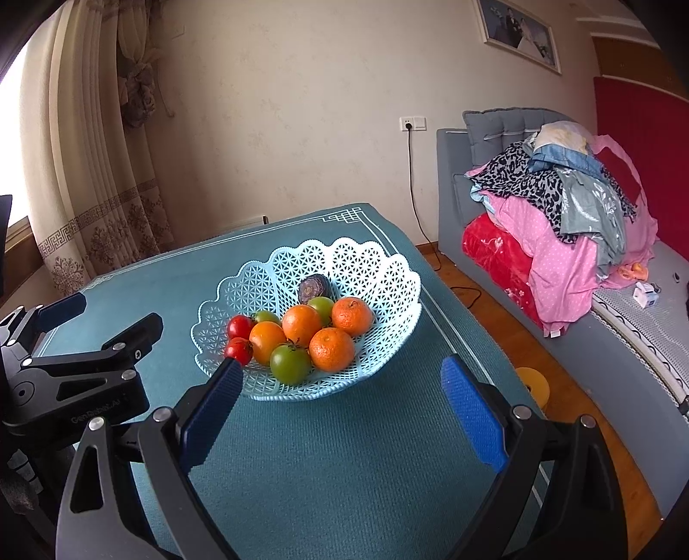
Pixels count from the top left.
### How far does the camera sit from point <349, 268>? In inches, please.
12.2 in

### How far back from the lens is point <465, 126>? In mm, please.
1414 mm

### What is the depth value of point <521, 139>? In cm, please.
125.2 cm

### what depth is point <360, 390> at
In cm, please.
21.0 cm

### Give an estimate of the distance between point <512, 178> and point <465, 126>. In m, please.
0.588 m

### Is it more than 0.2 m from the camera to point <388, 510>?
no

